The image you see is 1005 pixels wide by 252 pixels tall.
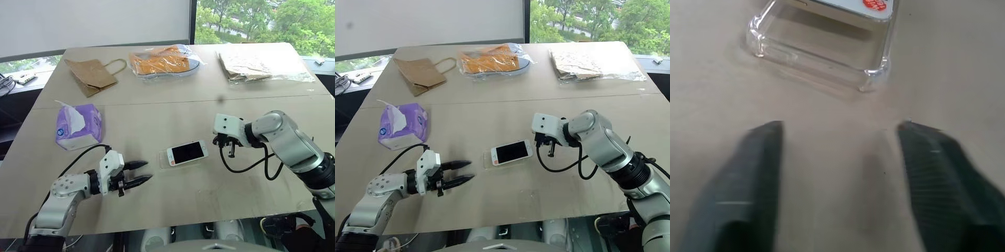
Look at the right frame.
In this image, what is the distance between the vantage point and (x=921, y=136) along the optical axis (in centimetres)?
8.8

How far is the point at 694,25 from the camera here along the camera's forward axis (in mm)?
128

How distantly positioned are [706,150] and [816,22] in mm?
82

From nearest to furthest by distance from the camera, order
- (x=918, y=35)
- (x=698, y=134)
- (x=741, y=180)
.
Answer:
1. (x=741, y=180)
2. (x=698, y=134)
3. (x=918, y=35)

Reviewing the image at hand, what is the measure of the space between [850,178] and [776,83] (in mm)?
50

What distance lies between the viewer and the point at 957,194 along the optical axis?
0.069 meters

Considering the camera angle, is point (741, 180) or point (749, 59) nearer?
point (741, 180)

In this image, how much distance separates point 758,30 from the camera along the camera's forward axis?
0.131 metres

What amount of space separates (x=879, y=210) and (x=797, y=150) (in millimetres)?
35

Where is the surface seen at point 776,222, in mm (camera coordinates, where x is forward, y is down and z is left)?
(84, 27, 17)

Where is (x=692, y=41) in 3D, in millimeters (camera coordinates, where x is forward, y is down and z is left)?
(123, -36, 61)

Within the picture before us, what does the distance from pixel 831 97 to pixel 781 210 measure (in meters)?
0.052

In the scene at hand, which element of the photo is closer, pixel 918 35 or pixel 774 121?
pixel 774 121

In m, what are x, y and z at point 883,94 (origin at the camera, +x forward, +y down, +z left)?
(0.132, -0.013, -0.020)

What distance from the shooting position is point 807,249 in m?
0.089

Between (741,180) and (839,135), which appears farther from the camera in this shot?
(839,135)

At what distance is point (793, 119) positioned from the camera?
11.5cm

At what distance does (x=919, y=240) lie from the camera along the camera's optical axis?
0.089 meters

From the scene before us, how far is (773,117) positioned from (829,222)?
0.044 m

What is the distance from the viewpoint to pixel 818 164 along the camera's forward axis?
10.6 cm

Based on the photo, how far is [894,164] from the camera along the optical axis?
0.113 m

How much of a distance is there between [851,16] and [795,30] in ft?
0.089

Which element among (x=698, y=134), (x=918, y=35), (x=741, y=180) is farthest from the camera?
(x=918, y=35)
